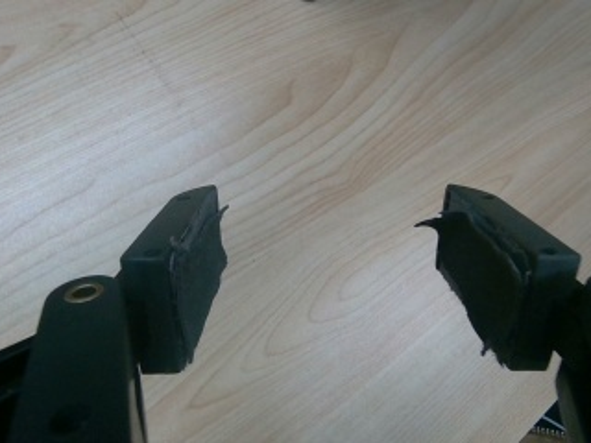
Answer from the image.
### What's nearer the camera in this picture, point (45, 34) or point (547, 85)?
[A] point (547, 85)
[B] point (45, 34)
[B]

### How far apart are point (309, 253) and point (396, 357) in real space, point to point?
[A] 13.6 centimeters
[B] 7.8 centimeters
[B]

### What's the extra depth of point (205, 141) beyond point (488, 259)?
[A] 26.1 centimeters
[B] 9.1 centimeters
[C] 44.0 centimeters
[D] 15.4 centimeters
[D]

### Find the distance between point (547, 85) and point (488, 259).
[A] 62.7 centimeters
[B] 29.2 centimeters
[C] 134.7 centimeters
[B]

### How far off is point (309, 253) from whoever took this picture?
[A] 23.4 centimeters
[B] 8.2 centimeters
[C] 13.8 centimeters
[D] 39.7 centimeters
[A]

